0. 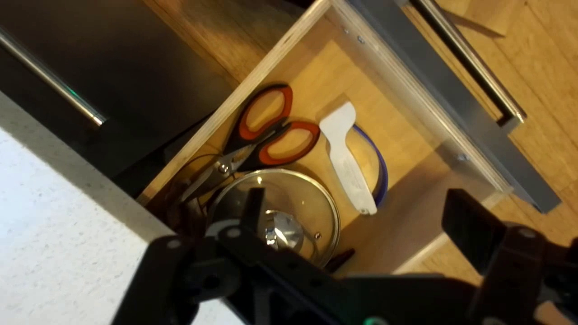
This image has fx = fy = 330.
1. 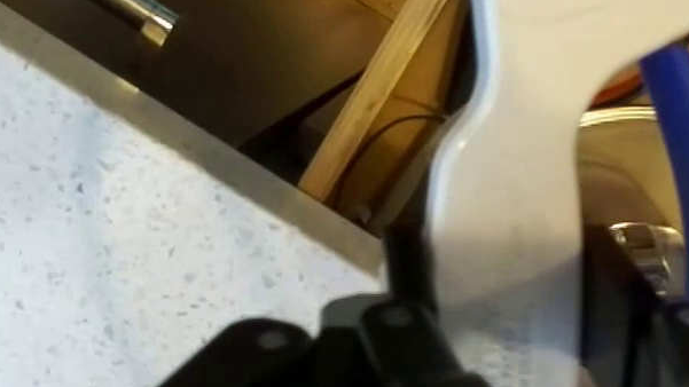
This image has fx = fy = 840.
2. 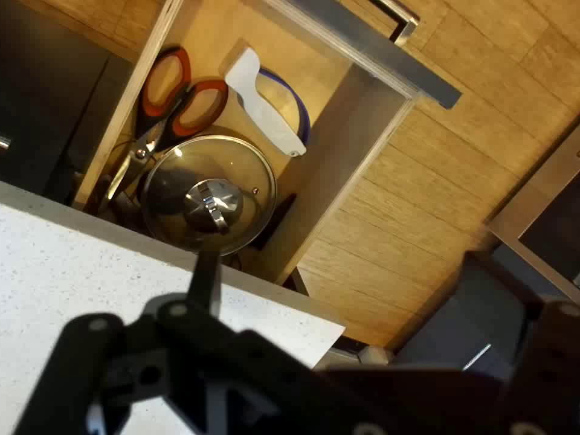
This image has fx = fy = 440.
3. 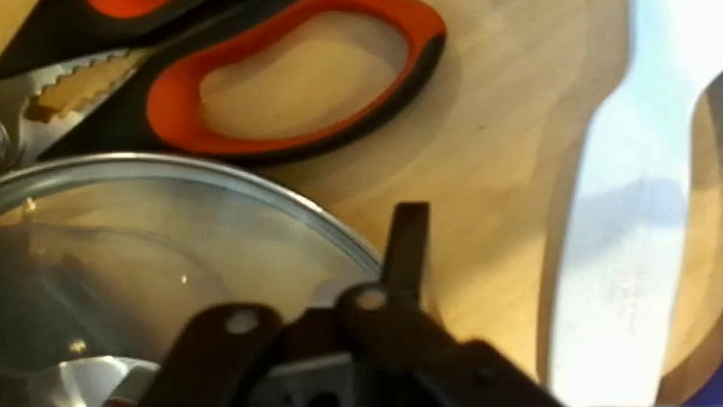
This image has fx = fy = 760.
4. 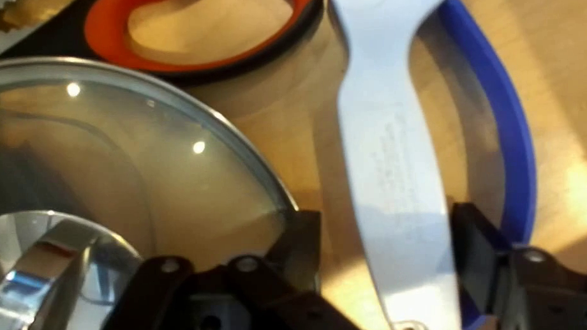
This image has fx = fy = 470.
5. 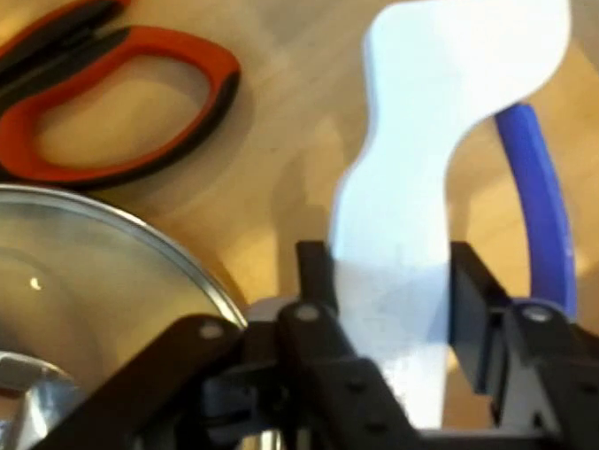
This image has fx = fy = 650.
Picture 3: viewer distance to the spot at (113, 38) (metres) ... 0.22
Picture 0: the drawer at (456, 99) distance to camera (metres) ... 0.28
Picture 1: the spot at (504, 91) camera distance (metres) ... 0.15
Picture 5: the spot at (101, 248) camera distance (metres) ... 0.21
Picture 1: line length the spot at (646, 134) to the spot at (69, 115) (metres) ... 0.26
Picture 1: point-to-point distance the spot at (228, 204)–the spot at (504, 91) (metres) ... 0.12
